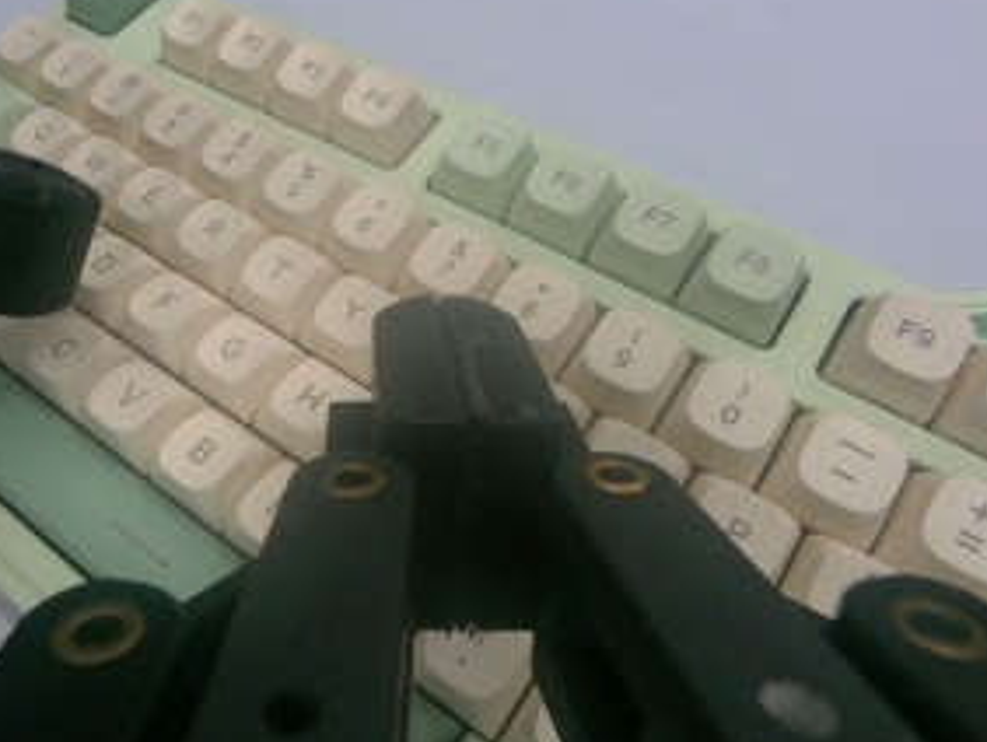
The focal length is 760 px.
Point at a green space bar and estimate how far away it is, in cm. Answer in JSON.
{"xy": [110, 519], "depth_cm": 12.9}
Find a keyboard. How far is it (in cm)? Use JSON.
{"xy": [883, 418], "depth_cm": 12.9}
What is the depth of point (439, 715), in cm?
11.2
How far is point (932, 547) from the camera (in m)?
0.112
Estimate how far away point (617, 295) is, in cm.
14.5
